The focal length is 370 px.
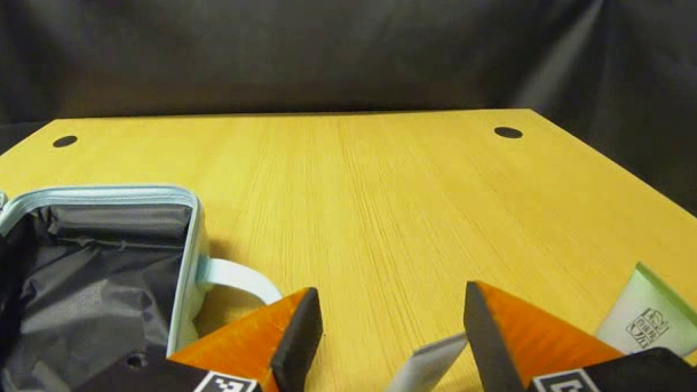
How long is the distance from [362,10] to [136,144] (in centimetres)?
48.7

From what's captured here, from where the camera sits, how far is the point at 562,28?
2.070 feet

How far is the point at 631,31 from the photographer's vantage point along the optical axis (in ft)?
1.88

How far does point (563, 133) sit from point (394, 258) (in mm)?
483

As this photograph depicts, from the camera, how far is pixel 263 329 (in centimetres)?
11.6

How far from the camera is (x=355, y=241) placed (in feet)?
1.17

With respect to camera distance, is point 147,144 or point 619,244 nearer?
point 619,244

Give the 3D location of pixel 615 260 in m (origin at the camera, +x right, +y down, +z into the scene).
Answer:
(0.261, 0.087, 0.294)

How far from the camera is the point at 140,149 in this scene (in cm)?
54.3

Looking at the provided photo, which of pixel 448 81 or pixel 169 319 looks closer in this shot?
pixel 169 319

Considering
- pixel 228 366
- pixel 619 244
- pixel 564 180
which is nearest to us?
pixel 228 366

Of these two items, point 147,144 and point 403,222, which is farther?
point 147,144

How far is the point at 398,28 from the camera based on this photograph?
609 millimetres

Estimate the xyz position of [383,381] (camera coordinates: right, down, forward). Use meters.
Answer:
(0.019, 0.144, 0.219)

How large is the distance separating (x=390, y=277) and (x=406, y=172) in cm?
20.8

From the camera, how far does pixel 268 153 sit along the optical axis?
532mm

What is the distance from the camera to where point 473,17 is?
0.60 metres

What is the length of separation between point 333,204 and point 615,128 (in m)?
0.73

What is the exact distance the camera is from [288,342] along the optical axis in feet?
0.36

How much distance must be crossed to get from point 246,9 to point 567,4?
0.67 metres

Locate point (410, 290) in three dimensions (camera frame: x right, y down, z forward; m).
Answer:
(0.049, 0.092, 0.296)

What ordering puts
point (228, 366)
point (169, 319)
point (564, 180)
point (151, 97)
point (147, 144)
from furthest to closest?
point (151, 97) → point (147, 144) → point (564, 180) → point (169, 319) → point (228, 366)

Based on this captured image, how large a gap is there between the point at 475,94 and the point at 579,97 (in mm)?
292
